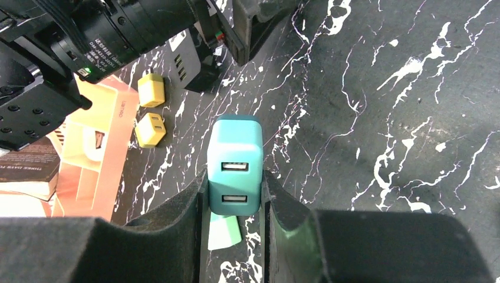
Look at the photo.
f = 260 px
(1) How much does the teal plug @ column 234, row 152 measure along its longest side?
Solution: Around 5 centimeters.
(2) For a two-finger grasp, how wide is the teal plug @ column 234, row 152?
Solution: Around 3 centimeters.
